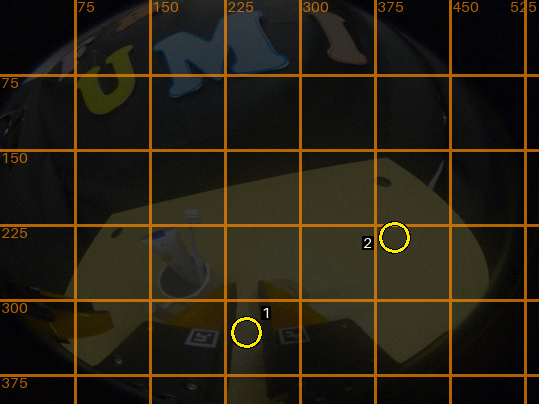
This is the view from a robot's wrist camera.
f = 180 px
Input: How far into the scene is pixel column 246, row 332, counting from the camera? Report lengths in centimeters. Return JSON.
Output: {"answer_cm": 18.8}
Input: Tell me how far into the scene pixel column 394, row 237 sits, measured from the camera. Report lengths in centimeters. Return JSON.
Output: {"answer_cm": 28.6}
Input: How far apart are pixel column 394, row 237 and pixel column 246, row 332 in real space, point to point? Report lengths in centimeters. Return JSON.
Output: {"answer_cm": 32.0}
